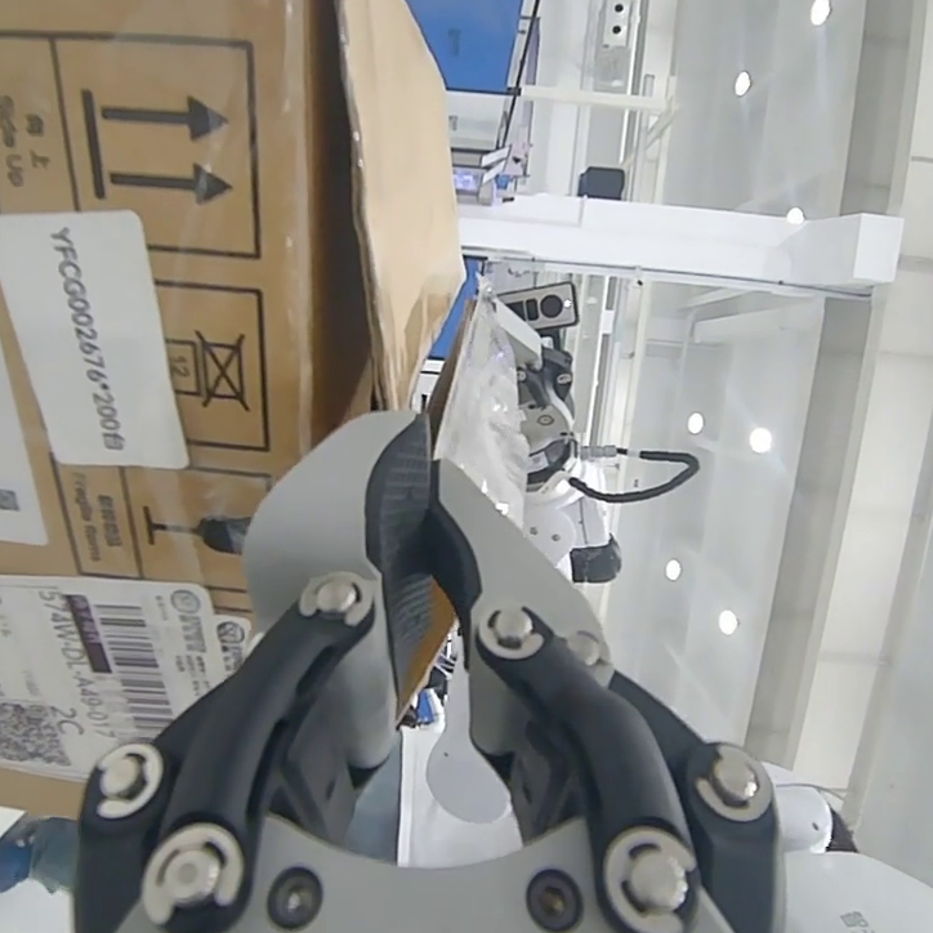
On a centred gripper, which side is a bumper pad against the box near (12, 217) least needed, right or left?
(A) right (B) left
=> (A)
A person stands in front of the camera, facing it. Which of their hands, right or left, is nearer to the box near (12, 217)?
(A) right (B) left
=> (A)
